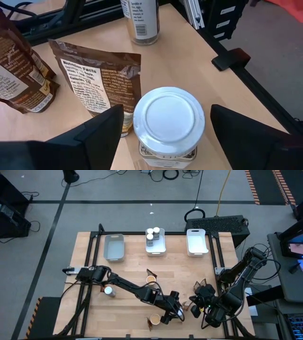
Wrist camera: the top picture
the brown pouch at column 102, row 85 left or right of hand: left
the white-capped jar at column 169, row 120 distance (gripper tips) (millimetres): 17
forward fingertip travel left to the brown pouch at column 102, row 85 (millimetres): 29
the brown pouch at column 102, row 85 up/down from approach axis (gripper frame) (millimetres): 11 up
